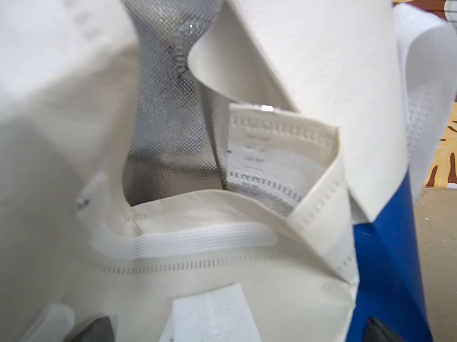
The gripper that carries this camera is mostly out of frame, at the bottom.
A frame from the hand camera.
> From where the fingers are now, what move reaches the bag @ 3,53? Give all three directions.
The move is 44 mm left, 88 mm up and 10 mm back.
